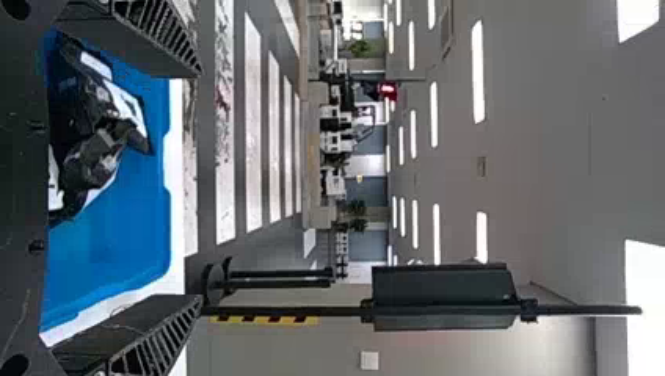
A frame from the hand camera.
Which one's further back, the ceiling at column 555, row 157 or pixel column 592, row 213?
Answer: the ceiling at column 555, row 157
Between pixel column 480, row 75 and pixel column 581, row 190, which is at greater depth?
Answer: pixel column 480, row 75
Please give distance of the ceiling at column 555, row 157 from pixel column 480, row 75.
Answer: 1.90 meters
what is distance between pixel column 581, row 190 and pixel column 457, row 182
Answer: 2.83 meters
Distance of pixel column 551, row 21 relative to pixel column 592, row 213?
Answer: 1.58 meters
From this vantage point, how far off is pixel column 345, row 234?
Answer: 12.46 meters
